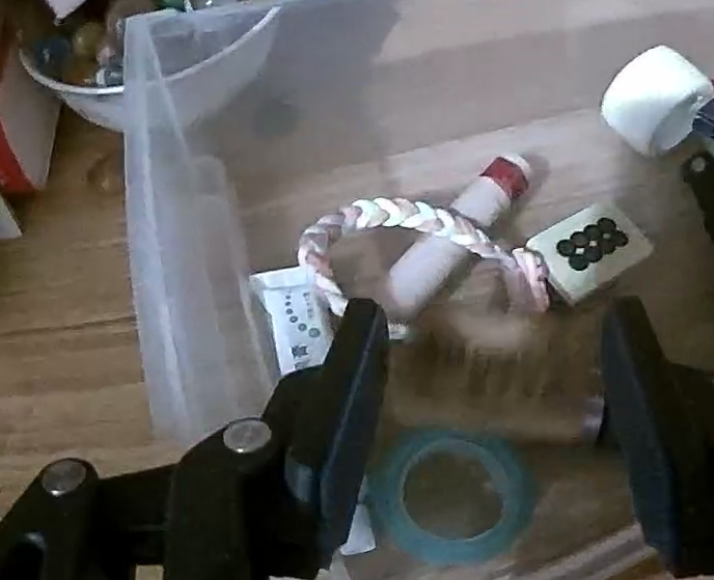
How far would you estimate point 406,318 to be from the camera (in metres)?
0.177

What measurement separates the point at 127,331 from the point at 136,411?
2.8cm

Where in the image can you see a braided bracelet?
[393, 227]

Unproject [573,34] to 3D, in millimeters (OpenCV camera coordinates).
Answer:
(73, -88, 198)

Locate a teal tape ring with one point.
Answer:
(461, 486)

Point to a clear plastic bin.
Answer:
[186,211]

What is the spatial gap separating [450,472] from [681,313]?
0.300ft

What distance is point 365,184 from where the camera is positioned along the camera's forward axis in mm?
223

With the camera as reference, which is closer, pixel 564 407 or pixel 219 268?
pixel 564 407

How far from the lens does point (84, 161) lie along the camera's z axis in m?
0.235

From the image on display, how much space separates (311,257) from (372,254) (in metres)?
0.025

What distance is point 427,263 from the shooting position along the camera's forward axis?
183mm

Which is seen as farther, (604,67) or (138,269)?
(604,67)

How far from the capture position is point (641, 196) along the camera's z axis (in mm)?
211

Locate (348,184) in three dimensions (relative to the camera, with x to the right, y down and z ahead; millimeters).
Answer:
(-3, -37, 223)

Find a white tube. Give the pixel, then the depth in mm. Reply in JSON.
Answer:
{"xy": [461, 247], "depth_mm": 185}

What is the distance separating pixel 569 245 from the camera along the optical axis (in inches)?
7.17

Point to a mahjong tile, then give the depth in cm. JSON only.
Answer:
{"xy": [591, 250], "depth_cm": 18.1}

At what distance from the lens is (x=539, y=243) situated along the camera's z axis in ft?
0.602

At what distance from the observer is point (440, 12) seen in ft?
0.583

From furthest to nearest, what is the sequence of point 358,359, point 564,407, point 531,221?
1. point 531,221
2. point 564,407
3. point 358,359

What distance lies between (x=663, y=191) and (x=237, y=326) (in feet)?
0.509
